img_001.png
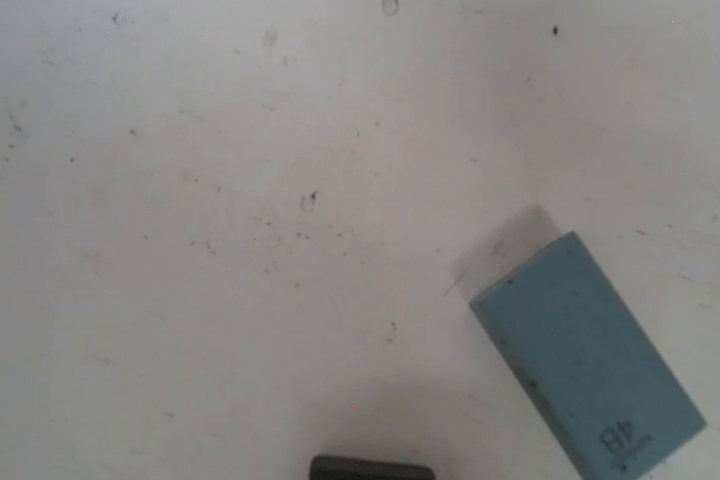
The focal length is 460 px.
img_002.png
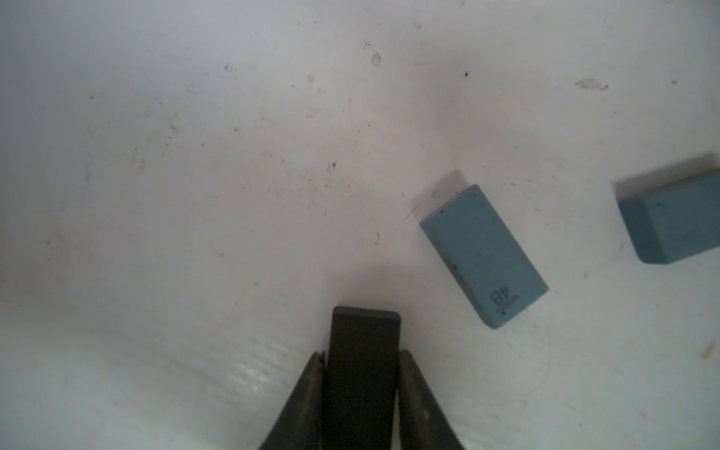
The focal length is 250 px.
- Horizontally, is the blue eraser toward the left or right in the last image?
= right
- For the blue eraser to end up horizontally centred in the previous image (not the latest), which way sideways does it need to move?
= left
